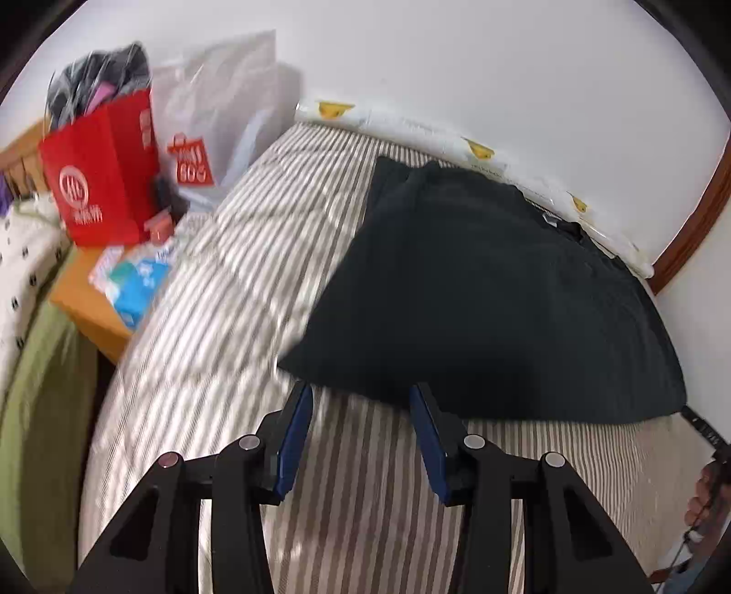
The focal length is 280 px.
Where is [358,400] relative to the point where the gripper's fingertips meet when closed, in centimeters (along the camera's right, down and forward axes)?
(0.0, 1.2, 1.7)

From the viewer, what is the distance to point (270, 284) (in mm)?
179

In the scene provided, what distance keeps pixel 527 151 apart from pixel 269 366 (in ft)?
1.662

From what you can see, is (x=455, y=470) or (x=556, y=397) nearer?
(x=455, y=470)

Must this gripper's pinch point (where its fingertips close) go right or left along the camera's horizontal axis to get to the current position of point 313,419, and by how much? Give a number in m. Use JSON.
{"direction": "left", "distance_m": 0.024}

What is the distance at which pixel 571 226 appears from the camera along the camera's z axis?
0.356 m

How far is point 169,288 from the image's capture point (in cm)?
16.0

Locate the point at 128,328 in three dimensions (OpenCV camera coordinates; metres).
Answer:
(-0.306, 0.019, 0.278)

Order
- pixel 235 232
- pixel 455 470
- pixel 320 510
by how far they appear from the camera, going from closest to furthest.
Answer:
pixel 455 470 → pixel 320 510 → pixel 235 232

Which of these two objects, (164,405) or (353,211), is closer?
(164,405)

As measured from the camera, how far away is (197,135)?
0.286 meters

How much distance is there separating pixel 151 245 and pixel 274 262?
351mm

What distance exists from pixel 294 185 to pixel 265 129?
195mm

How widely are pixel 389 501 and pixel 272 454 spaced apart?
0.083 meters

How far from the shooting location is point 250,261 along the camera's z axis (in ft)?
0.614

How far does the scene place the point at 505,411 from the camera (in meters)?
0.154

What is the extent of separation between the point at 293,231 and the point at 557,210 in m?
0.451

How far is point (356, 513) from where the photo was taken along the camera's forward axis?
4.40 inches

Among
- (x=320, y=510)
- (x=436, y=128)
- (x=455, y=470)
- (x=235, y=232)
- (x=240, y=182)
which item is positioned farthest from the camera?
(x=436, y=128)

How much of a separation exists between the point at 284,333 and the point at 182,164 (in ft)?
1.245

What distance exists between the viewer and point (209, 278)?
0.562ft

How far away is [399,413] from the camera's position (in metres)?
0.149

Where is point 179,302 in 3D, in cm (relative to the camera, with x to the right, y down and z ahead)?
(-11.7, -0.7, 15.6)

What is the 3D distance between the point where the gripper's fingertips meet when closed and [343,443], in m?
0.032

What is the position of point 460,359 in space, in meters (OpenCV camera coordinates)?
(0.060, 0.027, 0.159)

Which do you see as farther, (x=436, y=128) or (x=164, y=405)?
(x=436, y=128)

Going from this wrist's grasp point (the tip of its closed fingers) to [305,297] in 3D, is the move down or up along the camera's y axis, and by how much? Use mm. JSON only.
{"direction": "up", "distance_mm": 45}
